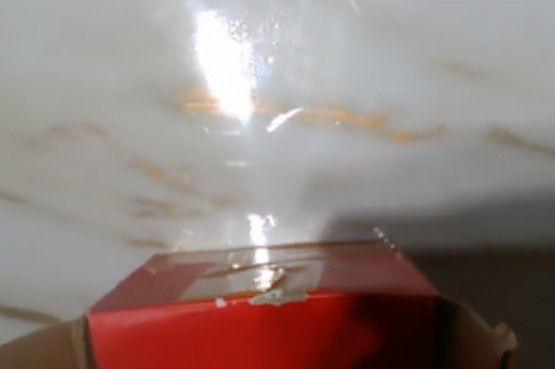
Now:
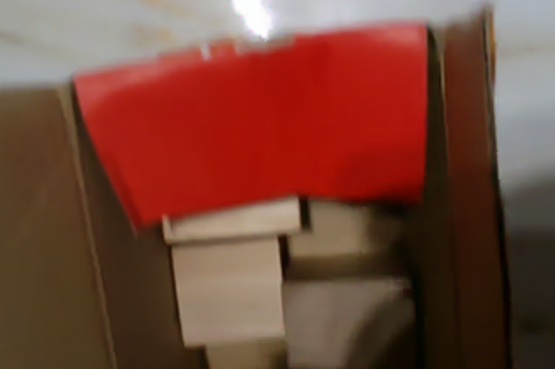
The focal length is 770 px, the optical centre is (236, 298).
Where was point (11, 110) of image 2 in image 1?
[24, 364]
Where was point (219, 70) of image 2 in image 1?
[232, 317]
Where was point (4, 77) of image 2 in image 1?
[4, 236]
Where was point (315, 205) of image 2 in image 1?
out of view
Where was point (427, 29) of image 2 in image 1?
[438, 300]
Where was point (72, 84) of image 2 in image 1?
[86, 323]
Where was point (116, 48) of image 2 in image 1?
[119, 217]
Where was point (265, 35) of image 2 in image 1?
[267, 216]
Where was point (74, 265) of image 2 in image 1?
out of view
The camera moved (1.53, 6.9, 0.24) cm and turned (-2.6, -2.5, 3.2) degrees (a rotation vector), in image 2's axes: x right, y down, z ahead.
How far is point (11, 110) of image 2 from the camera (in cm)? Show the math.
Match in image 1: (24, 364)
Lens distortion: small
Without the rotation = (24, 364) rotated by (2.6, 2.5, -3.2) degrees = (63, 339)
Disparity in y = 339 - 110 = 229 px
Pixels from centre = 339 - 298 = 41 px
Depth = (focal length * move down - pixels from centre * move ahead) / disparity = (770 * 6.9 - 41 * 0.24) / 229 = (5313 - 9.84) / 229 = 5303.16 / 229 = 23.2 cm
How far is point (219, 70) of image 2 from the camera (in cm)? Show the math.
Match in image 1: (232, 317)
Lens distortion: small
Without the rotation = (232, 317) rotated by (2.6, 2.5, -3.2) degrees = (266, 281)
Disparity in y = 281 - 70 = 211 px
Pixels from centre = 281 - 298 = -17 px
Depth = (focal length * move down - pixels from centre * move ahead) / disparity = (770 * 6.9 - (-17) * 0.24) / 211 = (5313 - (-4.08)) / 211 = 5317.08 / 211 = 25.2 cm
